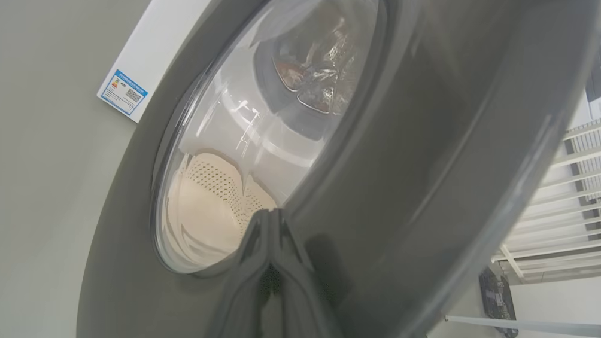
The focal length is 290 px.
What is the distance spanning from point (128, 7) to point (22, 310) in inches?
28.29

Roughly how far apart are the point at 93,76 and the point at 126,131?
0.461ft

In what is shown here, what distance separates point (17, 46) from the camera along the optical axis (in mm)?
511

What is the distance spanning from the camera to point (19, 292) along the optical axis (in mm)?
410

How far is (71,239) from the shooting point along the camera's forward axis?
48.3 centimetres

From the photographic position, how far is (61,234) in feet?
1.556

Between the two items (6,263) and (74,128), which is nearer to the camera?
(6,263)

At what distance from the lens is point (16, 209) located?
0.439 meters

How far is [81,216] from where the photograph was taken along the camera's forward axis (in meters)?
0.506

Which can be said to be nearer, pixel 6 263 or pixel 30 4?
pixel 6 263

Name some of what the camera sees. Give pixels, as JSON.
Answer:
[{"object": "stand", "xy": [585, 196]}]

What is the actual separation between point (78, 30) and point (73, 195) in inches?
15.01

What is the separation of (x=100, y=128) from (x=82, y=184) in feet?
0.421

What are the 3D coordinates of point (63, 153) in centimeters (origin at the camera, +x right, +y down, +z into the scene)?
(-44.9, -2.9, 51.7)

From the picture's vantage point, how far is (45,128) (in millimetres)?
506

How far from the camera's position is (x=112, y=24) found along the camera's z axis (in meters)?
0.673

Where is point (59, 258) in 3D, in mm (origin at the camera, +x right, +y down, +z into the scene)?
(-410, 153, 463)
